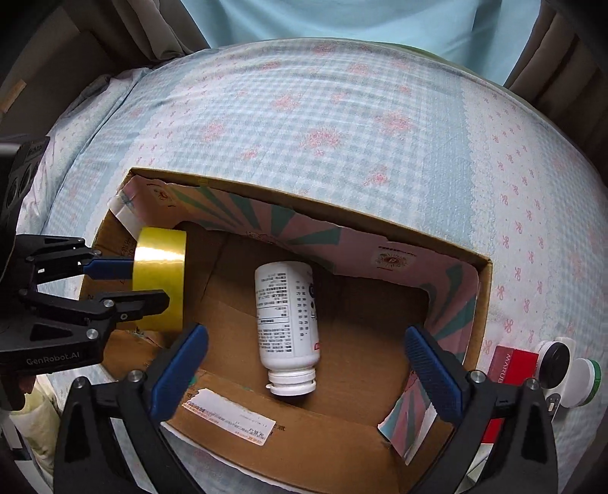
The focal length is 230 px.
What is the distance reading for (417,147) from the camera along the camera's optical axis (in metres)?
0.247

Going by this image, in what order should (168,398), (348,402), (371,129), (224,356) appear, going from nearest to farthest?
(168,398) → (348,402) → (224,356) → (371,129)

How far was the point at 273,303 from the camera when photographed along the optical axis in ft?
0.587

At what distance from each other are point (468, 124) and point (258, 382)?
447 mm

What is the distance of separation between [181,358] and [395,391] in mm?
185

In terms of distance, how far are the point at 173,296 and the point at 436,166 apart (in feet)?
1.013

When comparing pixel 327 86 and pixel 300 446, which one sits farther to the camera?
pixel 327 86

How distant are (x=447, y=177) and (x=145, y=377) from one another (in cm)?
31.9

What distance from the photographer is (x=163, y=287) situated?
15.6 cm

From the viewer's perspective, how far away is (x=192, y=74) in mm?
388

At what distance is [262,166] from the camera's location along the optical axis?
0.876ft

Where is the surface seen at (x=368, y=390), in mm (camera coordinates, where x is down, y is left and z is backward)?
(119, -58, -183)

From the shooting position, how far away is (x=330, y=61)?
1.061ft

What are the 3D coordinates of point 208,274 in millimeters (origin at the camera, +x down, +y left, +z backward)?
(16, 103, -235)

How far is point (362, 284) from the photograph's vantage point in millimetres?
209

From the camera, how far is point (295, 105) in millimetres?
295

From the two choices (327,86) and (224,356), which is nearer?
(224,356)
